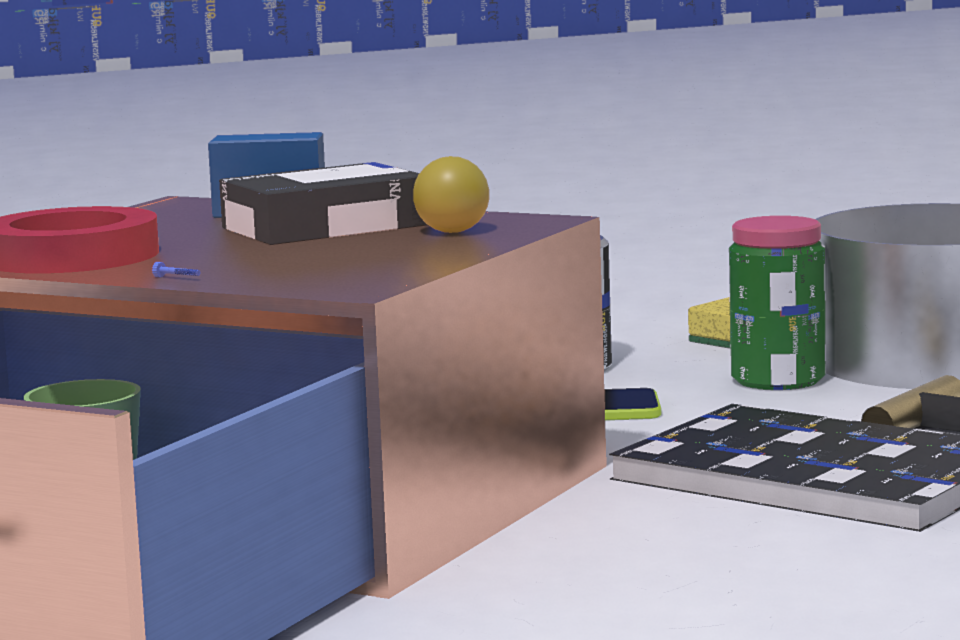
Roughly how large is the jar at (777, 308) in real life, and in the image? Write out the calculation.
Actual size ≈ 13.7 cm
Endpoints: (776, 216), (778, 389)
Size in the image = sqrt((778 - 776)^2 + (389 - 216)^2) = 173 px
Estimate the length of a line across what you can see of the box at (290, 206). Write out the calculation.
Actual size ≈ 13.5 cm
Endpoints: (221, 214), (412, 193)
Size in the image = sqrt((412 - 221)^2 + (214 - 193)^2) = 192 px
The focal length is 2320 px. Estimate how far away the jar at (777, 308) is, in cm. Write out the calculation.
Distance from the camera = focal length * actual size / size in the image = 2320 * 13.7 / 173 = 183.7 cm
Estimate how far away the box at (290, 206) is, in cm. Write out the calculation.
Distance from the camera = focal length * actual size / size in the image = 2320 * 13.5 / 192 = 163.1 cm
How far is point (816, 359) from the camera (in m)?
1.83
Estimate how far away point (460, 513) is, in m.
1.45
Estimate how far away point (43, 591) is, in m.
1.19
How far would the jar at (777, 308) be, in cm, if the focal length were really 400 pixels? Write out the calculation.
Distance from the camera = focal length * actual size / size in the image = 400 * 13.7 / 173 = 31.7 cm
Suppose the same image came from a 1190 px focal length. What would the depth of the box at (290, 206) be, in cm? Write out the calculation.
Distance from the camera = focal length * actual size / size in the image = 1190 * 13.5 / 192 = 83.7 cm
